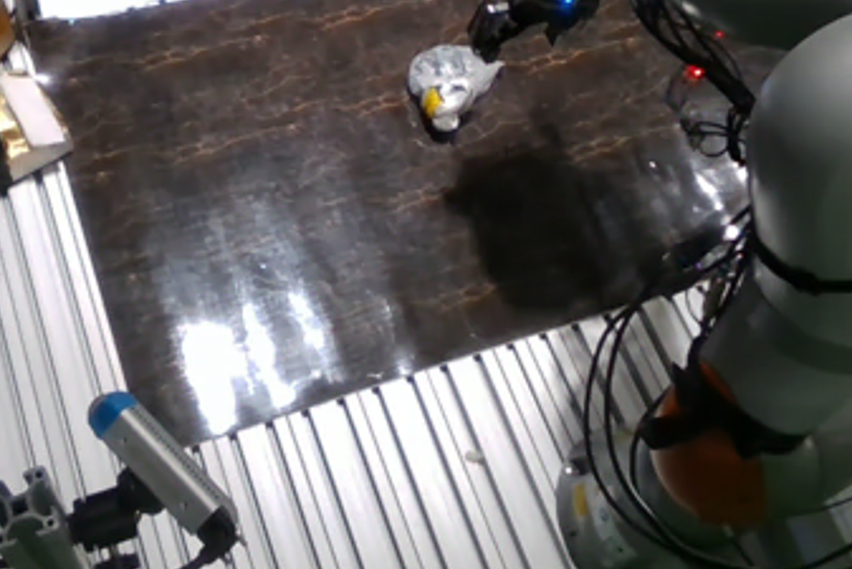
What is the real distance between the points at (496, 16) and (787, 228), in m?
0.52
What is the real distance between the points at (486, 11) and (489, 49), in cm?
7.5
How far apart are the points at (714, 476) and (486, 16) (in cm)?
53.7
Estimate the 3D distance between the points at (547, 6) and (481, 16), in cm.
7.9
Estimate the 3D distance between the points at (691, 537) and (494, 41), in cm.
56.1
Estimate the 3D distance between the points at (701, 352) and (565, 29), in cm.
48.2
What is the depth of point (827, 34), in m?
0.74
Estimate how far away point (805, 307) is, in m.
0.84
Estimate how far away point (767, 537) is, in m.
0.98
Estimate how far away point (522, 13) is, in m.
1.25
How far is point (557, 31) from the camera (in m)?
1.34
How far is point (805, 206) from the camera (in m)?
0.74
